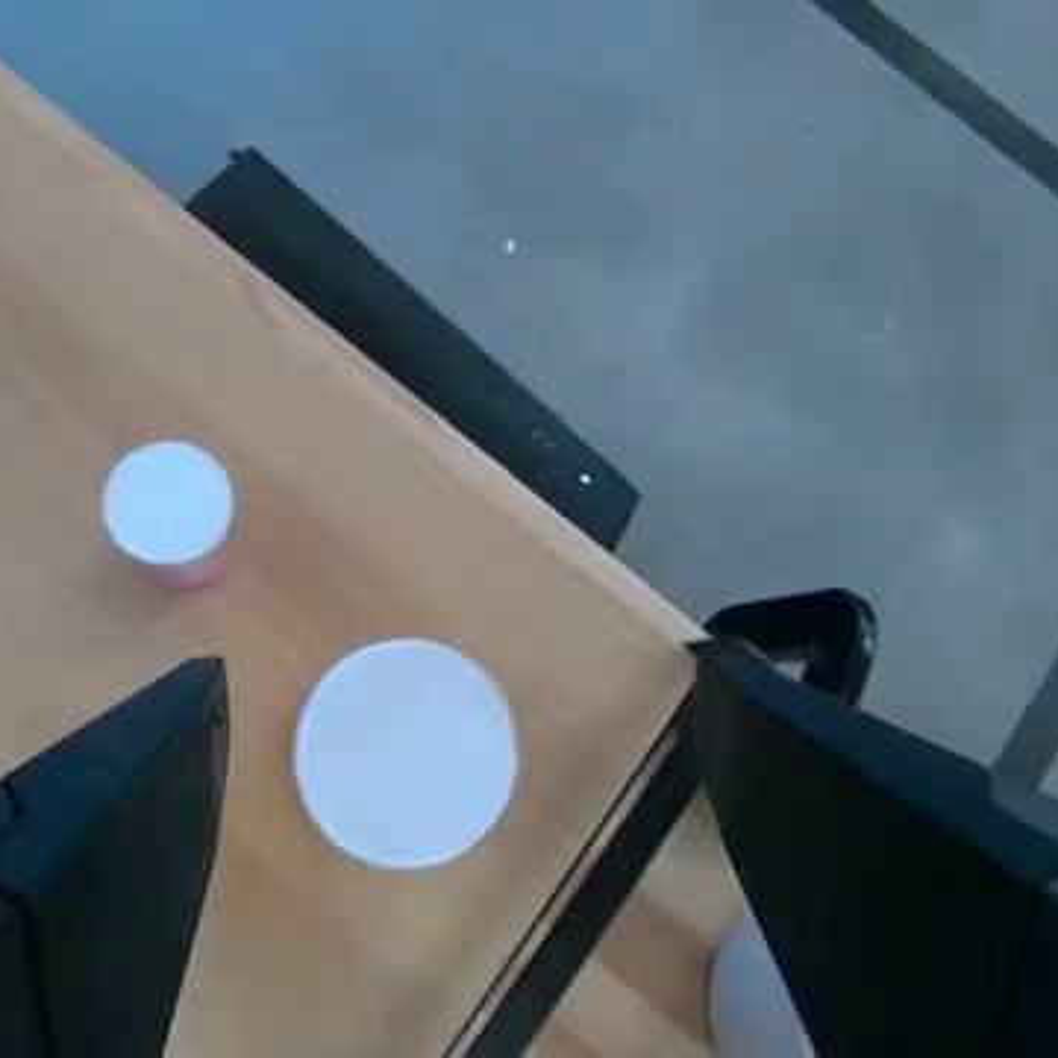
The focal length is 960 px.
<question>Looking at the white lid at (x=404, y=733), how wide is it? Tell me briefly.</question>
<answer>Maybe 4.4 centimetres.</answer>
